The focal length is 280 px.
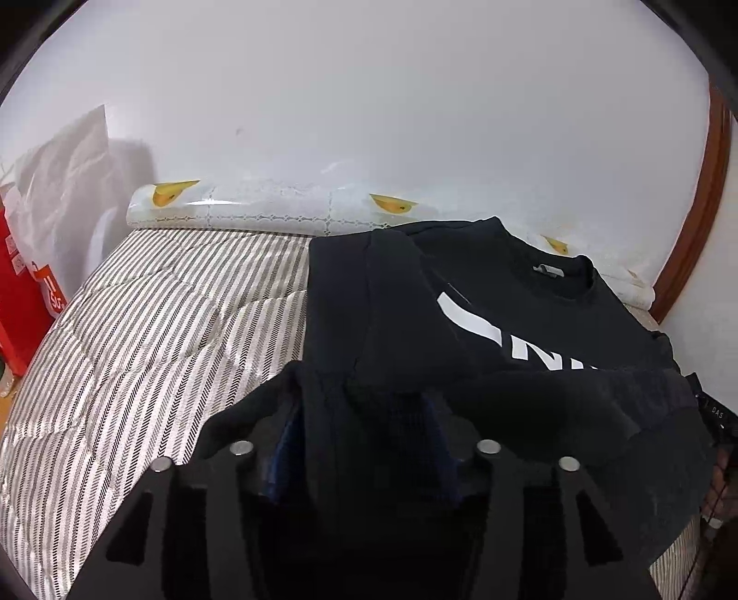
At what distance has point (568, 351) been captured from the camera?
0.651 feet

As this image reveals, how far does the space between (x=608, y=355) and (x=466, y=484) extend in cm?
26.5

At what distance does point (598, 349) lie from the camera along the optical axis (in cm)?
21.2

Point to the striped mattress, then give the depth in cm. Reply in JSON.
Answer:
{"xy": [152, 333], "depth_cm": 15.5}

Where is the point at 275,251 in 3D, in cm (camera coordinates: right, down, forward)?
(-8.2, -6.1, 24.7)

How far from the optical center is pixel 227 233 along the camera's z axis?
25.6cm

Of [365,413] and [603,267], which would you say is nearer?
[365,413]

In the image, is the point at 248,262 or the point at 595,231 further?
the point at 595,231

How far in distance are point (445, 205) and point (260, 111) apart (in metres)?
0.247

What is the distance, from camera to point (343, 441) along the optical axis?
0.108 meters

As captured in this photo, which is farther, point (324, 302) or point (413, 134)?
point (413, 134)

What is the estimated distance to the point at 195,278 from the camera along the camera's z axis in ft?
0.663

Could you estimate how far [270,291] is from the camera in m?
0.207

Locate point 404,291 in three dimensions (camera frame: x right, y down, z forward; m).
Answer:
(0.021, -0.014, 0.149)

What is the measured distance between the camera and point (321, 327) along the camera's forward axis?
0.144 metres

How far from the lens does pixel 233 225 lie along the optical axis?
251 millimetres

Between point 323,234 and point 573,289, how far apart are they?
290 millimetres

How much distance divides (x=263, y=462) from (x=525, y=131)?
396 millimetres
